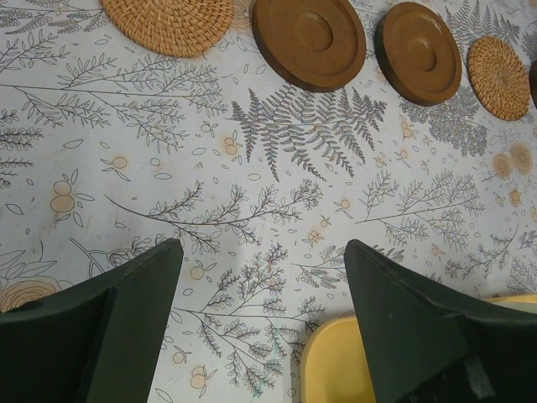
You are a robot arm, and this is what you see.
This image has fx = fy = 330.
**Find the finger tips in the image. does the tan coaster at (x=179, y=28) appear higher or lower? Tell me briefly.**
The tan coaster at (x=179, y=28) is higher in the image.

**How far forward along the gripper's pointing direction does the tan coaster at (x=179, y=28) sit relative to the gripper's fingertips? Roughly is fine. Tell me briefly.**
Roughly 174 millimeters.

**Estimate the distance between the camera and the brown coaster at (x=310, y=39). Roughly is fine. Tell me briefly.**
Somewhere near 285 millimeters.

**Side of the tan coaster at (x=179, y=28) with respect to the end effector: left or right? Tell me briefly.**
It's left for the tan coaster at (x=179, y=28).

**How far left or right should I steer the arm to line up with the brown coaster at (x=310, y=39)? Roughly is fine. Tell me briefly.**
About 40 millimeters right, I think.

